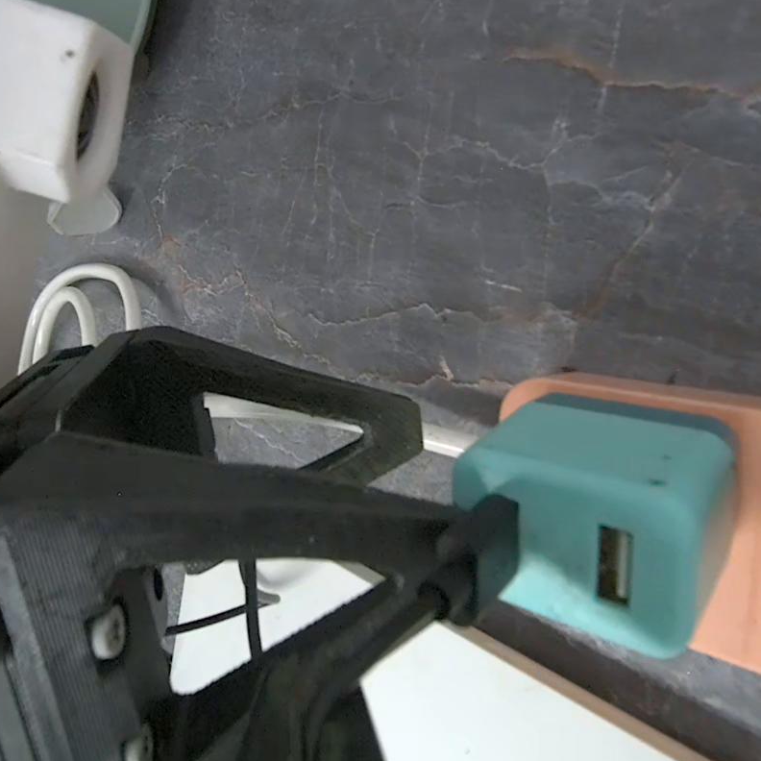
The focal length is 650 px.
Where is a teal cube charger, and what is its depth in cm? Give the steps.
Location: (592, 520)
Endpoints: (453, 480), (709, 545)
Size in the image = sqrt((709 - 453)^2 + (545 - 480)^2) = 264 px
Real size ≈ 4.3 cm
Distance = focal length * real size / size in the image = 650 * 4.3 / 264 = 10.6 cm
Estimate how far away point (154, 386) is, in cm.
16.9
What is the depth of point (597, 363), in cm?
17.7
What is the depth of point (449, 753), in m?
0.187
